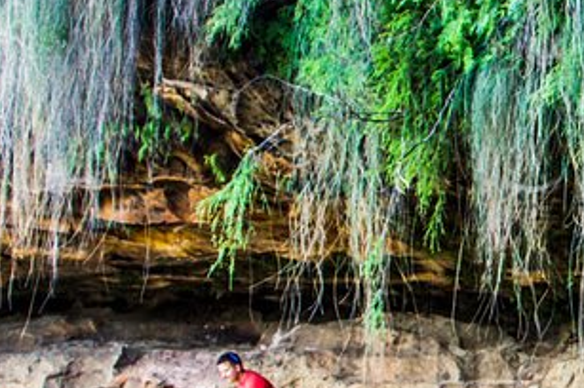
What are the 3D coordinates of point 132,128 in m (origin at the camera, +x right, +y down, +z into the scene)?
(-0.77, -0.32, 5.39)

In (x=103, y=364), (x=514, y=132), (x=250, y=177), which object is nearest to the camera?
(x=514, y=132)

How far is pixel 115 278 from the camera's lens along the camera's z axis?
7365mm

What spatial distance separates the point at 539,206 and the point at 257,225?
185 centimetres

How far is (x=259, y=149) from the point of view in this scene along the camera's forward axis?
5.15 m

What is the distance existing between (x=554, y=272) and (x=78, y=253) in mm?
2739

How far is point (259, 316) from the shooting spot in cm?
765

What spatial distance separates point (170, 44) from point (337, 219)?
1.16 metres

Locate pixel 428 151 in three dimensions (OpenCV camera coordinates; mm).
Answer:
(579, -180, 4647)

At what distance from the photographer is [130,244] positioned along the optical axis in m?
6.51

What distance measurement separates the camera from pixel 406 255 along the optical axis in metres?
5.97

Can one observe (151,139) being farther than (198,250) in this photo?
No

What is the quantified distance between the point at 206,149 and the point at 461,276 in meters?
1.76

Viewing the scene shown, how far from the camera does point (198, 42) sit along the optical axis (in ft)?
16.5

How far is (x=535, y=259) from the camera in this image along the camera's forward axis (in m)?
5.78

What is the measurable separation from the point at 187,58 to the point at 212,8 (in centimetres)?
31

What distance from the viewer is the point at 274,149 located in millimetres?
5236

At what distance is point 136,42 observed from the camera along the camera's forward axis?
16.6 feet

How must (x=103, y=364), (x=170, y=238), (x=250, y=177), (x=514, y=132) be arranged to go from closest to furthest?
(x=514, y=132) → (x=250, y=177) → (x=170, y=238) → (x=103, y=364)

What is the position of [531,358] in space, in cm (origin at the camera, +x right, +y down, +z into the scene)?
(148, 101, 684)

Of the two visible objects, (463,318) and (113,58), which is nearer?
(113,58)

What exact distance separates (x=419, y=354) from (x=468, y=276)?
0.74 meters
